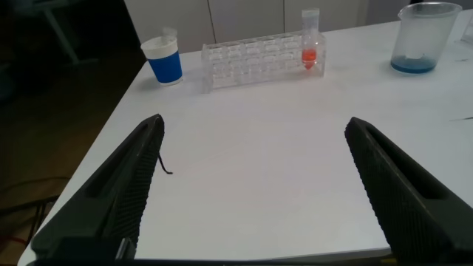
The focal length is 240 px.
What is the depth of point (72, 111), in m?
2.168
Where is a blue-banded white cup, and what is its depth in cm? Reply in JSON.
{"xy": [160, 47], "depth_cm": 48.5}
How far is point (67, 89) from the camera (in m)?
2.545
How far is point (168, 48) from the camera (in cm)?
49.2
